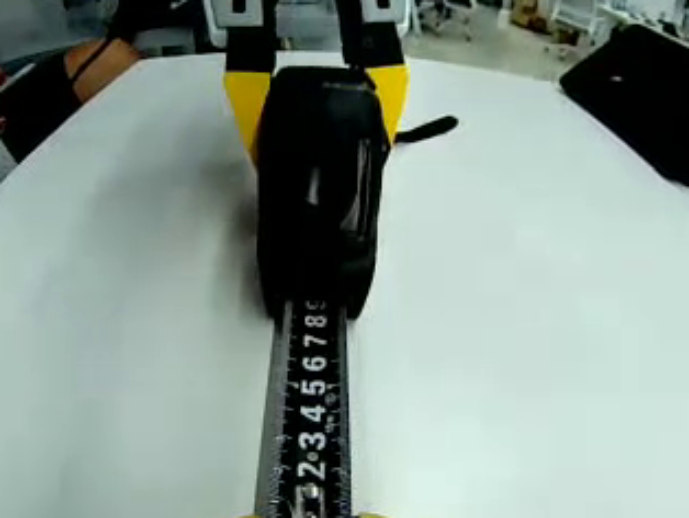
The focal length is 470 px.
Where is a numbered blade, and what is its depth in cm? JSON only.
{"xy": [308, 508], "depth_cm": 12.2}
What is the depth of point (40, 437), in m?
0.14
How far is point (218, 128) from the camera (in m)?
0.33
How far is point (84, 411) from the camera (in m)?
0.15
